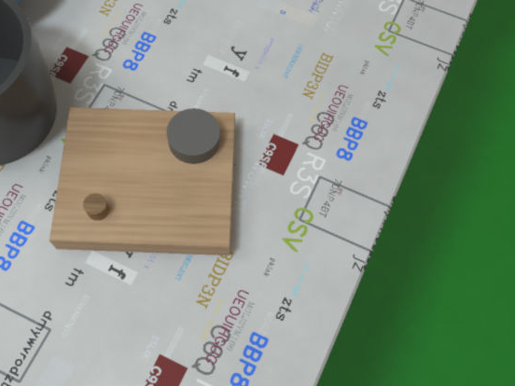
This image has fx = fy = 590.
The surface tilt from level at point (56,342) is 0°.
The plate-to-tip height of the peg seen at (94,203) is 11 millimetres.
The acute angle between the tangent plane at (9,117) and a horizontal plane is 89°.
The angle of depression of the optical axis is 66°.
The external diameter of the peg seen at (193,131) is 36 millimetres.
